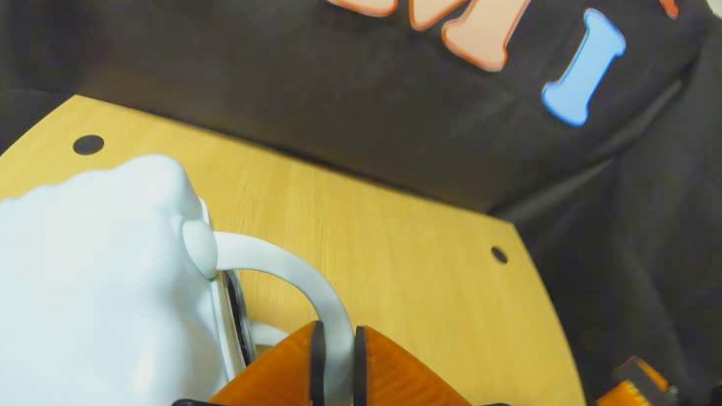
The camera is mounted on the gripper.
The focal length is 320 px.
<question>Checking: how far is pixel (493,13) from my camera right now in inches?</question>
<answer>15.3</answer>
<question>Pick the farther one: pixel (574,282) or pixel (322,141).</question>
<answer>pixel (574,282)</answer>
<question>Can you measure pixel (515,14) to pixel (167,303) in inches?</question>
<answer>23.5</answer>
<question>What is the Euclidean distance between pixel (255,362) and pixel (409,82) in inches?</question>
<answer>19.0</answer>
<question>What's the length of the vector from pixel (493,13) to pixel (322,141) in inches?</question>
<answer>15.4</answer>
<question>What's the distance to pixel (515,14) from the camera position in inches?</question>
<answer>15.5</answer>
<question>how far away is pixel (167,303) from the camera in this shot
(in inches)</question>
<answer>4.0</answer>
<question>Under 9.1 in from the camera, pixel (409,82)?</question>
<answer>Nope.</answer>
